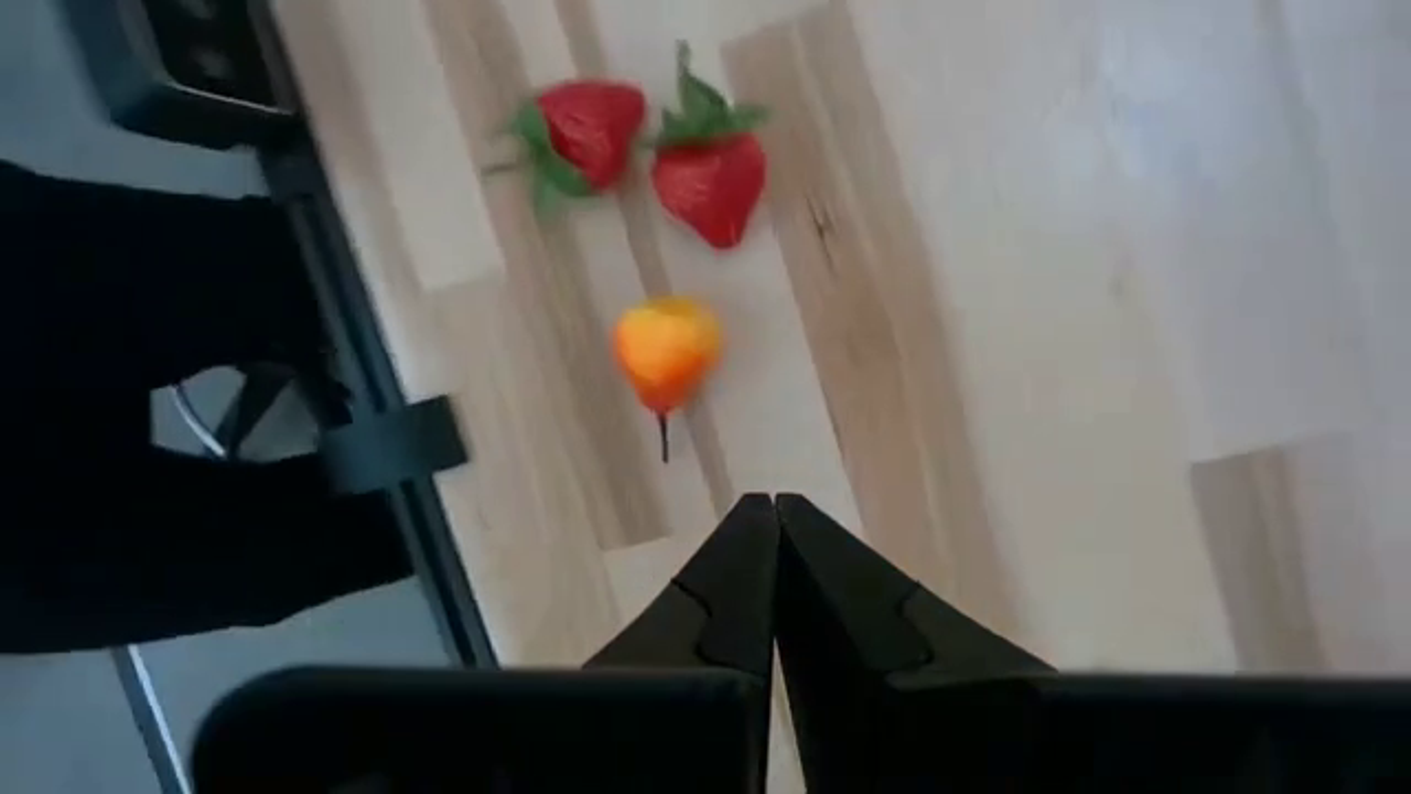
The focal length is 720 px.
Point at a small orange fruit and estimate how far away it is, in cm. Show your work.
Pixel: (669, 329)
Edge pixels: (636, 389), (720, 351)
Apparent size = √((720 − 636)² + (389 − 351)²) = 92 px
True size ≈ 2.7 cm
Distance from the camera = focal length × true size / apparent size = 720 × 2.7 / 92 = 21.1 cm
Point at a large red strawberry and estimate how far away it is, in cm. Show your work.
Pixel: (708, 168)
Edge pixels: (660, 136), (765, 160)
Apparent size = √((765 − 660)² + (160 − 136)²) = 108 px
True size ≈ 2.9 cm
Distance from the camera = focal length × true size / apparent size = 720 × 2.9 / 108 = 19.3 cm
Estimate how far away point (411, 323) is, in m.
0.25
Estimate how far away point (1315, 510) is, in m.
0.19
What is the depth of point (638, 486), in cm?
23.7
